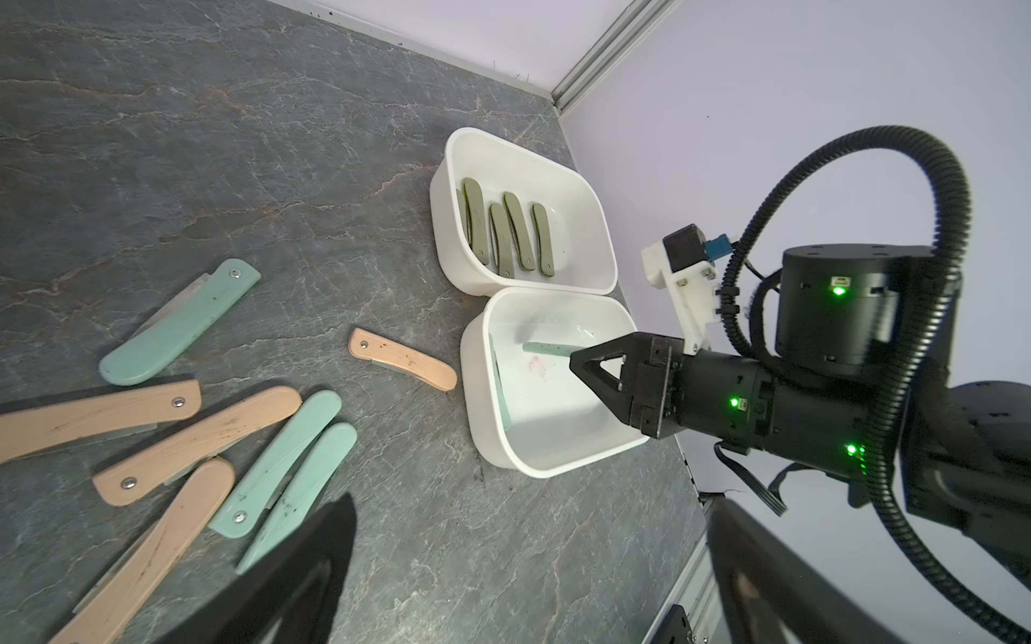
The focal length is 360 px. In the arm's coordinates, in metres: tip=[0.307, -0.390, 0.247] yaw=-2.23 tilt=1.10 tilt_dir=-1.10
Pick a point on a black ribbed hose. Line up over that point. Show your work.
Black ribbed hose: pixel (939, 293)
Where the gripper would land: (309, 516)
Error right in the picture: about 0.140 m
Error up in the picture: about 0.074 m
Picture right, in the arm's axes = (cos(yaw), sin(yaw)) = (cos(-2.23), sin(-2.23)) = (-0.612, -0.790)
Picture up, in the arm's axes = (-sin(yaw), cos(yaw)) = (0.790, -0.612)
Move = error right * picture right + error up * picture up = 0.140 * (-0.612, -0.790) + 0.074 * (0.790, -0.612) = (-0.027, -0.156) m
Goal = tip + move = (0.307, -0.390) + (-0.027, -0.156) = (0.280, -0.546) m
Length of the move = sqrt((-0.027)^2 + (-0.156)^2) = 0.158 m
Lined up to begin with (within 0.02 m)? 0.158 >= 0.02, so no
